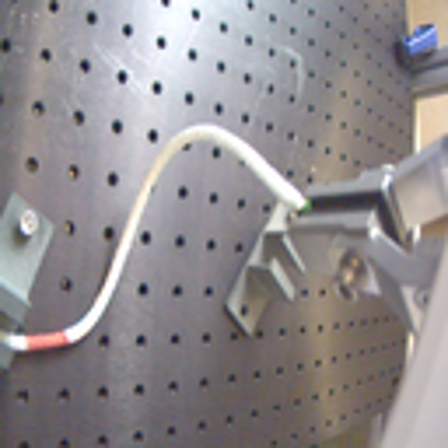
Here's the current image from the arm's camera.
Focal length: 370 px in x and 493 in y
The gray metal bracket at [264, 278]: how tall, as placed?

approx. 0.029 m

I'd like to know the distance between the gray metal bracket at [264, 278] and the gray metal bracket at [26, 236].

approx. 0.163 m

